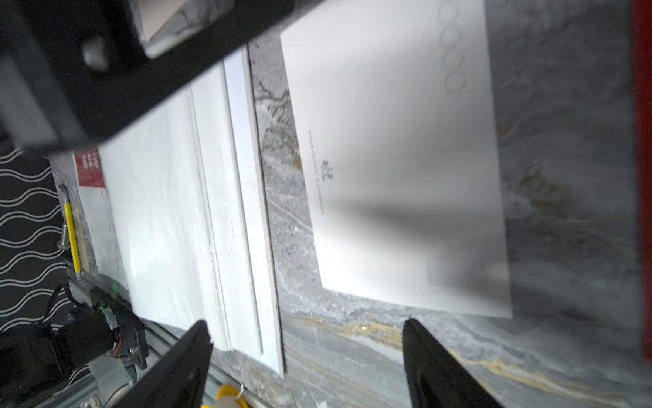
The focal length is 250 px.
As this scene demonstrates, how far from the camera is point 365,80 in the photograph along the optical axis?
12.0cm

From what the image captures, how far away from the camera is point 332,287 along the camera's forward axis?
0.16 meters

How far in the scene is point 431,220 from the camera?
0.12m

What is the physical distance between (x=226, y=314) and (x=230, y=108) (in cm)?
15.4

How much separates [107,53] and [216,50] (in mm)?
29

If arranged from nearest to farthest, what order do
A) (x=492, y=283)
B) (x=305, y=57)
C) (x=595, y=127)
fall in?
1. (x=595, y=127)
2. (x=492, y=283)
3. (x=305, y=57)

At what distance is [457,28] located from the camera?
9.9cm

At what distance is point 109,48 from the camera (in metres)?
0.06

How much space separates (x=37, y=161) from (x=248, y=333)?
25.84 inches

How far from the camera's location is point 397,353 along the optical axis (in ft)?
0.47

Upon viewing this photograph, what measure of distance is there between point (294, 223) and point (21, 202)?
689 mm

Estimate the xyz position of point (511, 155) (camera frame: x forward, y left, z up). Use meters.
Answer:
(0.100, -0.070, 0.017)

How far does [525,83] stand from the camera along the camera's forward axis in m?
0.09

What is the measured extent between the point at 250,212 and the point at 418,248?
115 millimetres

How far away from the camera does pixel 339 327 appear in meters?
0.16

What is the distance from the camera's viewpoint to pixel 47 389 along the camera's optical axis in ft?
0.98

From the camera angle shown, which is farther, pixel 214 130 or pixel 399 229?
pixel 214 130

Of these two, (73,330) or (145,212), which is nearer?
(145,212)

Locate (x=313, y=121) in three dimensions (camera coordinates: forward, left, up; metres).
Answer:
(0.139, 0.008, 0.044)

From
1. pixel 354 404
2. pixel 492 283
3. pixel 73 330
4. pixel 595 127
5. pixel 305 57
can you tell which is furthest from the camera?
pixel 73 330

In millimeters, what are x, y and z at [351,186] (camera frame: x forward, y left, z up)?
(136, -13, 9)

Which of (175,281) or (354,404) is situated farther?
(175,281)

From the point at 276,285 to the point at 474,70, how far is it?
164mm
